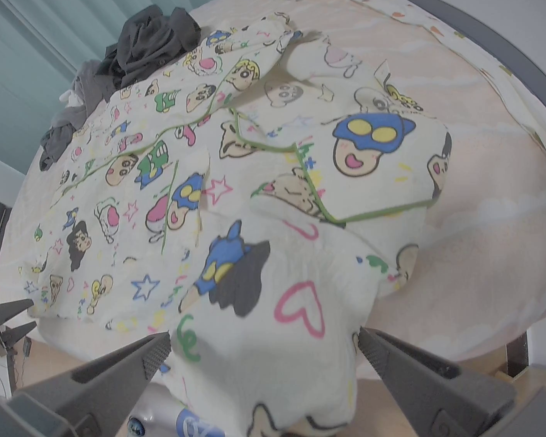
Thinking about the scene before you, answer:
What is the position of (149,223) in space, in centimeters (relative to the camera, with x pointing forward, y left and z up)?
(15.1, 10.4, -0.3)

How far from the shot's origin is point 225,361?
0.064 meters

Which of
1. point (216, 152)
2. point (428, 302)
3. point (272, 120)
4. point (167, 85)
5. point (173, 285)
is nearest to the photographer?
point (428, 302)

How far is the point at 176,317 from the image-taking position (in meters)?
0.089

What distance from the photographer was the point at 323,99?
0.172 meters

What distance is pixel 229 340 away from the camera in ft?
0.218

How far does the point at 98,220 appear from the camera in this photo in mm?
183

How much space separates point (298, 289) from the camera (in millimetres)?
70

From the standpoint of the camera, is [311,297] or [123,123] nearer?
[311,297]

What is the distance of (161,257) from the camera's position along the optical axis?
0.137 metres

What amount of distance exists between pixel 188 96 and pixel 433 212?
27.9cm

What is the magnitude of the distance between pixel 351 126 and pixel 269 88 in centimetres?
12.4

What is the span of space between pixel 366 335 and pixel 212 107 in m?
0.218

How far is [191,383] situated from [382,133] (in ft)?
0.562

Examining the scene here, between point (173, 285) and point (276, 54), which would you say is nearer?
point (173, 285)

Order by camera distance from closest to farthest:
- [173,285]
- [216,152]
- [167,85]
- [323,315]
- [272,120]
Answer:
[323,315]
[173,285]
[216,152]
[272,120]
[167,85]

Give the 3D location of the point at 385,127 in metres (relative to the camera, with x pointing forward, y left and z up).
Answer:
(0.110, -0.070, 0.057)

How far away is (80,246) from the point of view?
7.05 inches

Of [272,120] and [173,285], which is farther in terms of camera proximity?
[272,120]

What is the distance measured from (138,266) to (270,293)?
0.132 m

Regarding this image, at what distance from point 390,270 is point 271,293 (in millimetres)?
65

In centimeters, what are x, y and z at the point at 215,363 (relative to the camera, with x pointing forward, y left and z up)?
(6.7, 2.3, -5.8)

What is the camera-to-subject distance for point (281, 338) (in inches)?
2.34
